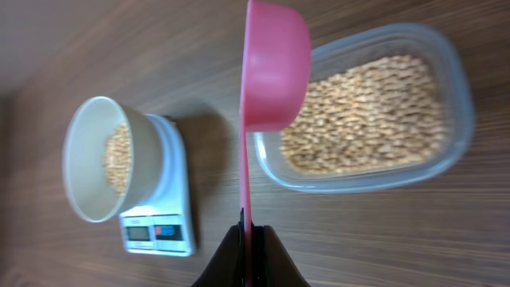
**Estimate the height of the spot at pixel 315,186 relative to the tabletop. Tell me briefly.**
Relative to the tabletop, the height of the spot at pixel 315,186 is 0.075 m.

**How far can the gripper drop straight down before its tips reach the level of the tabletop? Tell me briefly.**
The fingertips are 0.198 m off the tabletop.

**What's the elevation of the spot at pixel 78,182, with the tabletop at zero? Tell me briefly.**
The spot at pixel 78,182 is 0.089 m above the tabletop.

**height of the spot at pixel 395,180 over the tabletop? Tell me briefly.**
Measured up from the tabletop, the spot at pixel 395,180 is at 0.070 m.

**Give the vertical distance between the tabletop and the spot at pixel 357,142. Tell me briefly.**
The spot at pixel 357,142 is 0.038 m above the tabletop.

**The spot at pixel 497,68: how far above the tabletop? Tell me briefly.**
Measured up from the tabletop, the spot at pixel 497,68 is at 0.000 m.

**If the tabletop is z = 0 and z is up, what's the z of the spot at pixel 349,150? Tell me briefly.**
The spot at pixel 349,150 is 0.039 m above the tabletop.

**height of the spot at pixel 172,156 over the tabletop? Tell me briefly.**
Relative to the tabletop, the height of the spot at pixel 172,156 is 0.028 m.

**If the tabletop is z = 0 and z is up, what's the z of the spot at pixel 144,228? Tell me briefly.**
The spot at pixel 144,228 is 0.019 m above the tabletop.

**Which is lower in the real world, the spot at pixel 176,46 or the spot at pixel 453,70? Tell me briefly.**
The one that's lower is the spot at pixel 176,46.

